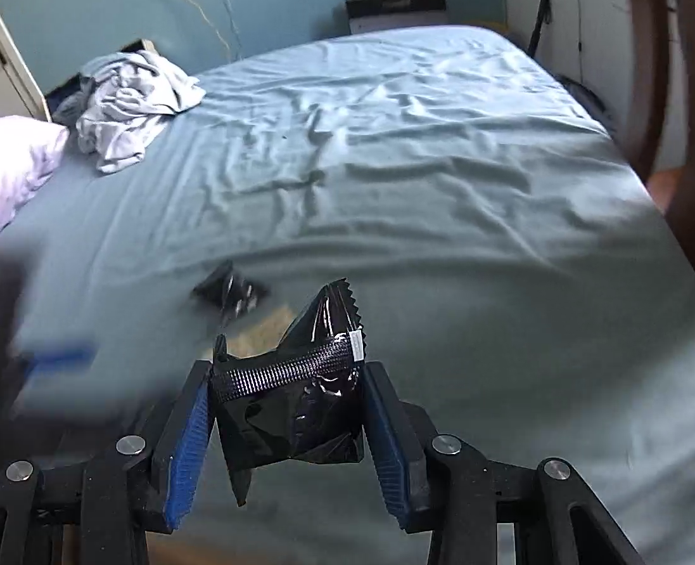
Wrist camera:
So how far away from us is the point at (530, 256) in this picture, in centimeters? Measured from the camera, the point at (530, 256) is 33.4 centimeters away.
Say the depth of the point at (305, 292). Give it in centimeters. The estimated depth of the point at (305, 292) from the camera is 35.4 centimeters.
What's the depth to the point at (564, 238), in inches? The point at (564, 238) has a depth from the camera of 13.4 inches.
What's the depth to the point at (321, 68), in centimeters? From where the picture was taken, the point at (321, 68) is about 67.9 centimeters away.
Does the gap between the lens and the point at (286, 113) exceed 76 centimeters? No.
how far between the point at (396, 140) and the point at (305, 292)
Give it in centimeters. The estimated distance from the point at (305, 292) to the point at (396, 140) is 24.8 centimeters.
